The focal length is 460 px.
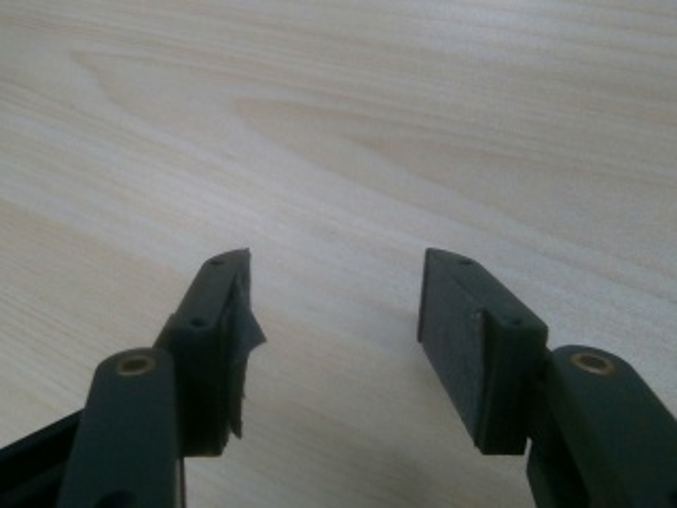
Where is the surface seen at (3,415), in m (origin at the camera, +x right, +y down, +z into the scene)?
(-0.111, 0.054, 0.142)

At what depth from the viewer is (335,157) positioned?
15.5 cm

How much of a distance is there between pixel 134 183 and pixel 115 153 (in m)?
0.02

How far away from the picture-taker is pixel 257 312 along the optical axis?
0.465 feet

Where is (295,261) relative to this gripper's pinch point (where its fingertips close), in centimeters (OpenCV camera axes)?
(-1.2, -0.4, 3.3)

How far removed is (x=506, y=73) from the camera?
156 millimetres

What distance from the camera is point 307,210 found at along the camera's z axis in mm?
150

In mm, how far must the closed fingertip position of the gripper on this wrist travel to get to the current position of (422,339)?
36

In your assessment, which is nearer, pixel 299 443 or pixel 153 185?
pixel 299 443

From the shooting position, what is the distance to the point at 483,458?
12.1 cm

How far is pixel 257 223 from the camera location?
0.497 ft

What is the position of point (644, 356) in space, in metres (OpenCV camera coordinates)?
(0.077, 0.026, 0.124)

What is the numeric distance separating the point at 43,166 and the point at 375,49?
13.7cm

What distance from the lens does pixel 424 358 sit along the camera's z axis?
0.13 metres

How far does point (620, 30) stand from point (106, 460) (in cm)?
18.3

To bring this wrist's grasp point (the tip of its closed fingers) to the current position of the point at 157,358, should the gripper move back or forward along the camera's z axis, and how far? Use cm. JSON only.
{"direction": "back", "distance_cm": 4.5}

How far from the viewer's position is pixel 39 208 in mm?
167

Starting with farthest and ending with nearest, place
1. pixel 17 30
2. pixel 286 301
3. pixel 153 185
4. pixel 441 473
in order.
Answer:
pixel 17 30 → pixel 153 185 → pixel 286 301 → pixel 441 473

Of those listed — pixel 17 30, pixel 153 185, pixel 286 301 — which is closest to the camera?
pixel 286 301

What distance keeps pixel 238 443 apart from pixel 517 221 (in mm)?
104

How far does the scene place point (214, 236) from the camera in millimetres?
152

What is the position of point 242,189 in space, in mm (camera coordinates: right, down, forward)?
(-33, -22, 156)

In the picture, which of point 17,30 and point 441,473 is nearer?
point 441,473

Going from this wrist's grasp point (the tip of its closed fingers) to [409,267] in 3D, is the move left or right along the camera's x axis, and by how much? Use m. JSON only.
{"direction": "right", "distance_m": 0.023}

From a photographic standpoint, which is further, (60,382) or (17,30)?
(17,30)

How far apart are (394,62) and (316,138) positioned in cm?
3.9

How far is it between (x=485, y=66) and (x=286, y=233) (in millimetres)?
87
